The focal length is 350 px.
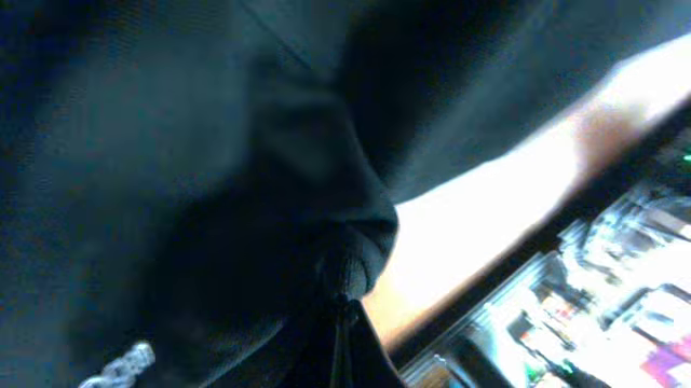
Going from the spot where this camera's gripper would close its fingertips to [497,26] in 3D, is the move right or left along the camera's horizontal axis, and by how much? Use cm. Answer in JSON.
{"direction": "right", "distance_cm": 5.0}

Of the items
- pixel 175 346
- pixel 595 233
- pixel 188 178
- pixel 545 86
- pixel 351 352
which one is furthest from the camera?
pixel 595 233

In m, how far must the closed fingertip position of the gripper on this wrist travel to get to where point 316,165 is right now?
0.048

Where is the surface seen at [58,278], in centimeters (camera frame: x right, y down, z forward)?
(-7.8, 2.3, 9.3)

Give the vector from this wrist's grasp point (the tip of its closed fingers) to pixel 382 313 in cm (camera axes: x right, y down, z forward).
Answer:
(2.4, 4.4, 13.6)

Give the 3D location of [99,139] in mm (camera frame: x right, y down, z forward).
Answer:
(-56, -13, 79)

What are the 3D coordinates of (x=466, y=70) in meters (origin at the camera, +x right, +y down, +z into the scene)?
(0.040, -0.042, 0.118)

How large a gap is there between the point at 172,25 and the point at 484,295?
0.971 ft

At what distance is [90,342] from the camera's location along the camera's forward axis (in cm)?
10.8

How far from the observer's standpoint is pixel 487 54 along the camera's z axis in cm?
11.6

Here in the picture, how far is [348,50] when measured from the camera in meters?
0.102

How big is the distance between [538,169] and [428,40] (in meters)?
0.160

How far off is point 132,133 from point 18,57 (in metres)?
0.023

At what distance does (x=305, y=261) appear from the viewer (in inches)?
5.04

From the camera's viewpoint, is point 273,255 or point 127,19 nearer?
point 127,19

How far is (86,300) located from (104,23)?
7.7 cm

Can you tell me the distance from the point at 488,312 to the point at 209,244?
0.868 ft

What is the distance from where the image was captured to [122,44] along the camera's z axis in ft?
0.232

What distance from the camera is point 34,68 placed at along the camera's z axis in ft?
0.219

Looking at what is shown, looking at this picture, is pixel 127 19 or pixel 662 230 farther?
pixel 662 230

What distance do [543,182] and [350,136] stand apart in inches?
7.38

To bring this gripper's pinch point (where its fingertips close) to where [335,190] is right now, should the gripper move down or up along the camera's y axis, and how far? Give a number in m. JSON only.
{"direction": "up", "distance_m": 0.035}

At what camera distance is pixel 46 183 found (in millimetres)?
79

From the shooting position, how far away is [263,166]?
0.106 metres

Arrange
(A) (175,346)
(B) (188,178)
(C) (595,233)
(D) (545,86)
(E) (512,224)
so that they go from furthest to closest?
(C) (595,233) > (E) (512,224) > (D) (545,86) > (A) (175,346) > (B) (188,178)

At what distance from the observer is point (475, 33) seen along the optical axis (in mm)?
112

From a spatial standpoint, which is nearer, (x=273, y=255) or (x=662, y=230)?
(x=273, y=255)
